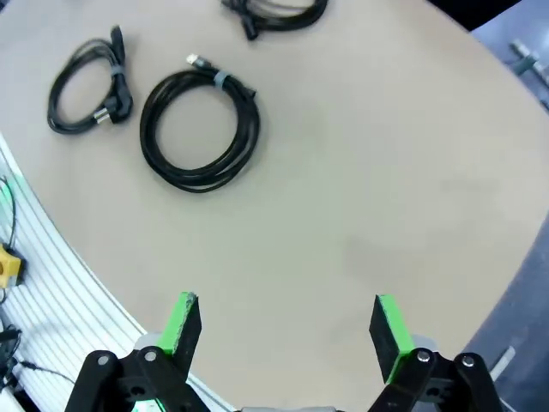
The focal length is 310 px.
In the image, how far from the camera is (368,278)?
0.331 meters

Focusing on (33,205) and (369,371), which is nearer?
(369,371)

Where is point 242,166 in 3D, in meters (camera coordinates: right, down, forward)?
(-0.038, -0.051, 0.336)

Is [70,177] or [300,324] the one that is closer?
[300,324]

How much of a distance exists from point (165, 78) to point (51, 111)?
207mm

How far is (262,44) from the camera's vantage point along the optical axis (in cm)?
35.9

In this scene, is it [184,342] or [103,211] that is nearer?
[184,342]

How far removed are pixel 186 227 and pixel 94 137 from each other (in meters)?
0.194

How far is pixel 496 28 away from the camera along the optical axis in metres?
1.197

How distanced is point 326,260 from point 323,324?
0.073 metres

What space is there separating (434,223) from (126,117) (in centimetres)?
40.8

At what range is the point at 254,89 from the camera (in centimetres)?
35.5

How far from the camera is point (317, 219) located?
0.341 m

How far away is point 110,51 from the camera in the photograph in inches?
14.33

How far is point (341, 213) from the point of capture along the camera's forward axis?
1.110 feet

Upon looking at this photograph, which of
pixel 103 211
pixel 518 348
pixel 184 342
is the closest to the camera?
pixel 184 342

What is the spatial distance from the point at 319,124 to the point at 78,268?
51.9 cm

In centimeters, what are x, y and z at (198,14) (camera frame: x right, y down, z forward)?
(-11.2, -28.5, 37.1)

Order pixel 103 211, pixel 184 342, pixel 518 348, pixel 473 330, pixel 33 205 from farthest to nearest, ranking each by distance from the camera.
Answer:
pixel 518 348 → pixel 33 205 → pixel 103 211 → pixel 473 330 → pixel 184 342

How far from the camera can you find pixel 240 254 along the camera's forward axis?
346 millimetres

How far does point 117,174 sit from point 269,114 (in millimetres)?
211

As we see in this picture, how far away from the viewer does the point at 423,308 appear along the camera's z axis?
1.060 feet

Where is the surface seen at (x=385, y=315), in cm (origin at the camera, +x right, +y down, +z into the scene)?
(4.4, 4.1, 11.6)
